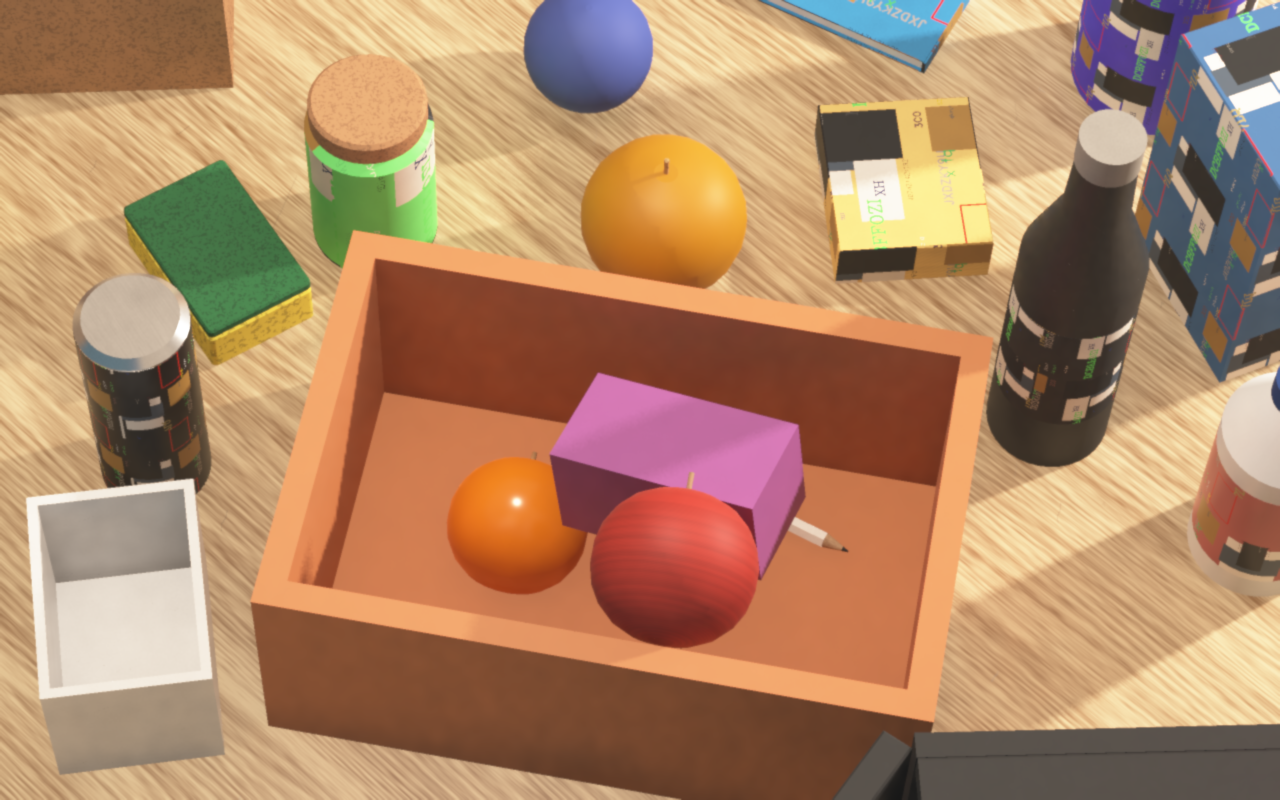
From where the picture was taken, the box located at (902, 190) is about 1.75 metres away.
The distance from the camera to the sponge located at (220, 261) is 1.72 metres.
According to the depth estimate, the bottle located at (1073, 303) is 1.59 metres from the camera.
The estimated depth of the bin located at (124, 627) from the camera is 1.64 metres.
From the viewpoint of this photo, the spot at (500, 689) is 1.54 metres away.
